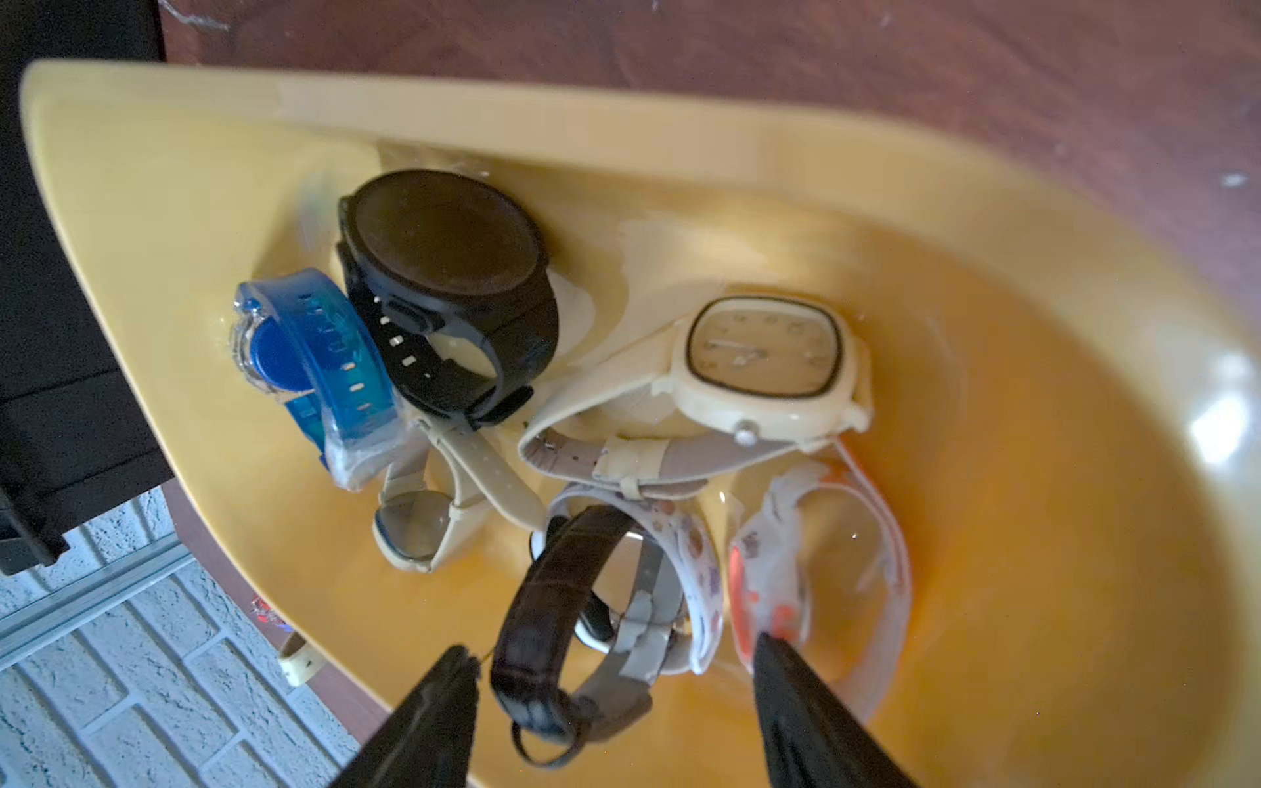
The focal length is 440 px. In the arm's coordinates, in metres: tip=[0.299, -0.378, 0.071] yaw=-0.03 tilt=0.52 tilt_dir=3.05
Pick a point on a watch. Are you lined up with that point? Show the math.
Watch: pixel (453, 234)
Going straight down, the gripper lands at: (688, 540)
Gap right in the image ≈ -0.063 m
Gap up in the image ≈ 0.075 m
Image right, in the arm's axes = (cos(yaw), sin(yaw)) = (cos(-0.03), sin(-0.03)) = (1.000, -0.030)
Image up, in the arm's axes = (-sin(yaw), cos(yaw)) = (0.030, 1.000)
Move = gap right * image right + gap up * image up = -0.063 * (1.000, -0.030) + 0.075 * (0.030, 1.000) = (-0.061, 0.077) m
Target = tip + move = (0.299, -0.378) + (-0.061, 0.077) = (0.238, -0.301) m
Length of the move = sqrt((-0.061)^2 + 0.077^2) = 0.098 m
Lined up (within 0.02 m)? 0.098 >= 0.02, so no
